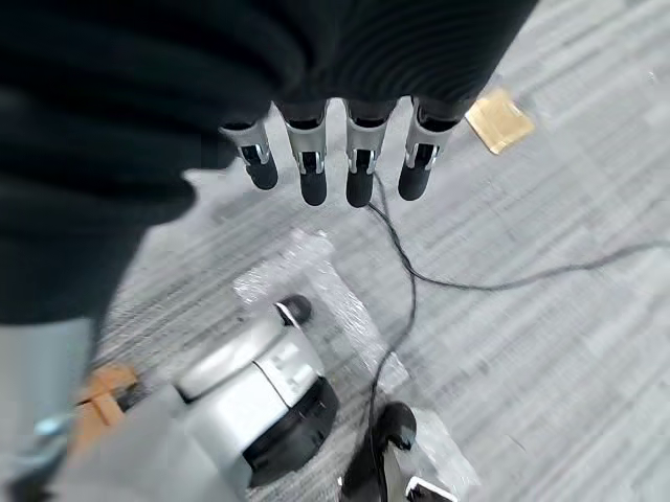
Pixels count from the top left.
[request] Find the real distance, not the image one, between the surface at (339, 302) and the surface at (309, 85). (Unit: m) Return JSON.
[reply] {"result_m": 0.550}
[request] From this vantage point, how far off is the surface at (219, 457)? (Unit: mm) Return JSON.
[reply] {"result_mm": 221}
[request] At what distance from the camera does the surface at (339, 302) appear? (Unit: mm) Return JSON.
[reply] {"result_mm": 609}
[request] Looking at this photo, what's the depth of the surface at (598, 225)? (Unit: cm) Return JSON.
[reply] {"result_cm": 67.4}
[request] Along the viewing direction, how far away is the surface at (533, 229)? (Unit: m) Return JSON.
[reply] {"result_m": 0.662}
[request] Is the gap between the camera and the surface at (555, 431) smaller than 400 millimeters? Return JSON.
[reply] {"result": false}
